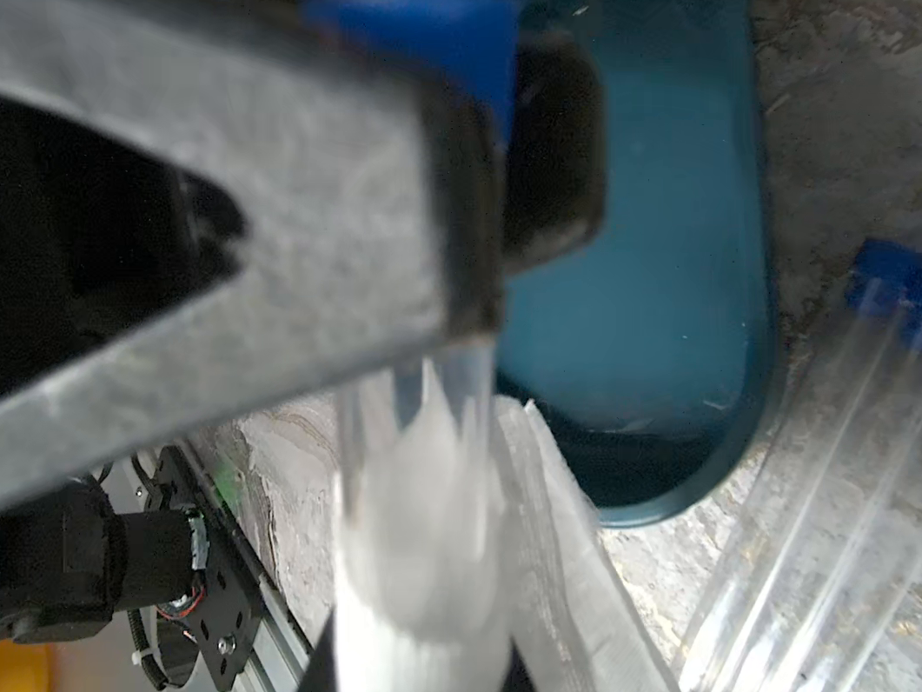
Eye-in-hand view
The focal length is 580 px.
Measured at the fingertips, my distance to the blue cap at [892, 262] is 6.7 in.
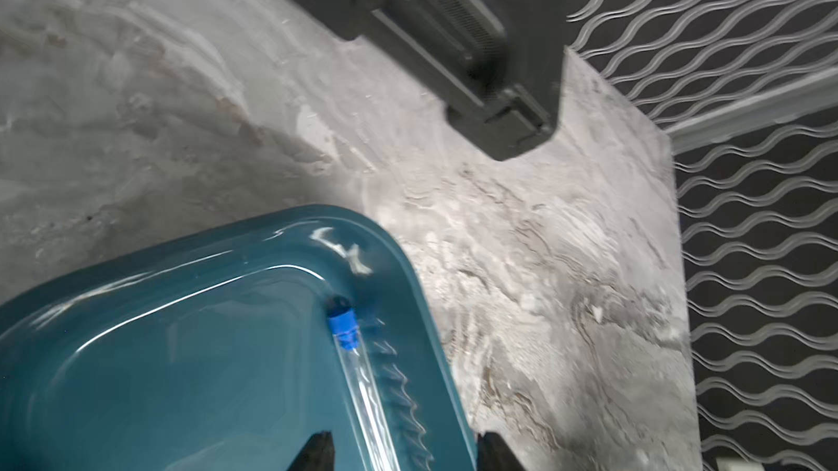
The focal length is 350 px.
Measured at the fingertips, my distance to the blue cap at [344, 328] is 4.5 in.
